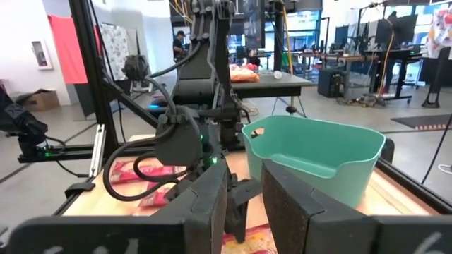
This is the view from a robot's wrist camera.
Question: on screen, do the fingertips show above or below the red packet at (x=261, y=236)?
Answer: The fingertips appear above the red packet at (x=261, y=236) in the image.

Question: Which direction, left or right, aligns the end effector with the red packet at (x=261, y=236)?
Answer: Right, judging by the image.

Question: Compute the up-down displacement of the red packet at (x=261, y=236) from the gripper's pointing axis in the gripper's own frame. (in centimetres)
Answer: Shift 24.9 cm down to line up.

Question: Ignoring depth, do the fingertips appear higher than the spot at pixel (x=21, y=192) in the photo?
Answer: Yes.

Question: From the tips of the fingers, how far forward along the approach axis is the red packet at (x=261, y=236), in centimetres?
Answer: Approx. 19.9 cm.

